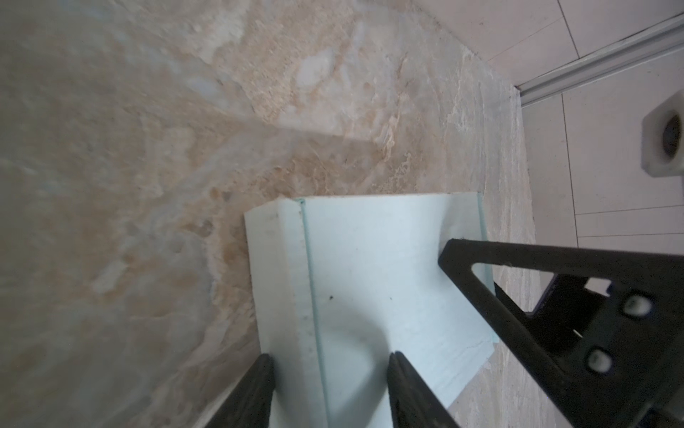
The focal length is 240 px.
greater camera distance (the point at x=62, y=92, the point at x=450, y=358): point at x=450, y=358
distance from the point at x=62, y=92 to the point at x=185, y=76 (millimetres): 37
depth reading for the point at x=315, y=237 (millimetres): 78
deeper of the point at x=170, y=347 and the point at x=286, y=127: point at x=286, y=127
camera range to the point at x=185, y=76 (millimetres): 95
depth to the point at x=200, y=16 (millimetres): 100
